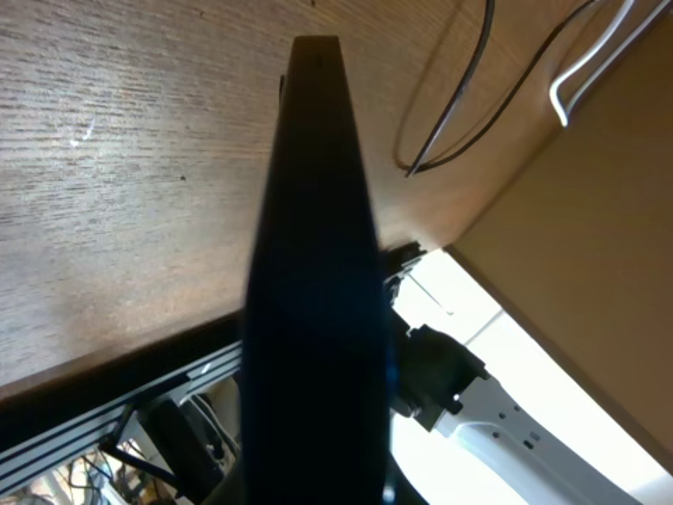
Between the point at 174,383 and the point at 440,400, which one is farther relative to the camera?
the point at 440,400

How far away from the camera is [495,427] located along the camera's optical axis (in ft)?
1.36

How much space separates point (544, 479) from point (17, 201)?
16.86 inches

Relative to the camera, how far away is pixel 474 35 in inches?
11.28

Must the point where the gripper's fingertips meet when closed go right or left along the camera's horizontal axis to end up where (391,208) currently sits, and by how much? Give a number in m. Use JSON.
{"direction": "right", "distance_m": 0.057}

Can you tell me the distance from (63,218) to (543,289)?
903 millimetres

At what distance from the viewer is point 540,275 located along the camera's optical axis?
90.3 centimetres

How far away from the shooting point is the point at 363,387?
4.5 centimetres

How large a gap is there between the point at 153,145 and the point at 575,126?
34.09 inches

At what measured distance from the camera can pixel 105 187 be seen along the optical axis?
159 millimetres

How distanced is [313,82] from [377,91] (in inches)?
7.48

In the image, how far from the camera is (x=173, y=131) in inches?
6.43

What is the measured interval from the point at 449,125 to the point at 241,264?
21.1 cm

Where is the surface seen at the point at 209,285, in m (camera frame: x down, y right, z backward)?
(0.020, -0.078, -0.276)

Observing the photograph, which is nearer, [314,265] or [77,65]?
[314,265]

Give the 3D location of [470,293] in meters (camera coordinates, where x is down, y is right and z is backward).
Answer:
(0.092, 0.298, -1.027)

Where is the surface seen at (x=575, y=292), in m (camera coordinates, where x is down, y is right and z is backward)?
(0.075, 0.450, -0.872)

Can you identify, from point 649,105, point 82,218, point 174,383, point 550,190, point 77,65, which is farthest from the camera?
point 550,190

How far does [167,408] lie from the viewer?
0.29m

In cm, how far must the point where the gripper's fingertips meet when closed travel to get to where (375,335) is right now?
5.6

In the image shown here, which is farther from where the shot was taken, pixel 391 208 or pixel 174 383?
pixel 391 208

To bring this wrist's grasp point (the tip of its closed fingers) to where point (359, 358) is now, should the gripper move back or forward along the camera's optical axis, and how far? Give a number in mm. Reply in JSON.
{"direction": "back", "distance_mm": 50}

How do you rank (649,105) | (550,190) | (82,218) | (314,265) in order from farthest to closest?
1. (550,190)
2. (649,105)
3. (82,218)
4. (314,265)

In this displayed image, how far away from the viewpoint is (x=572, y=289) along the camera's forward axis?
0.87 metres

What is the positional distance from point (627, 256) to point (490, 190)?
28.5cm

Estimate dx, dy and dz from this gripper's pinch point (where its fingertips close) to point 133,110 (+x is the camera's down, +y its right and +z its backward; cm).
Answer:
(-8.0, -6.1, -4.9)

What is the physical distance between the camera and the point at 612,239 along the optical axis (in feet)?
2.72
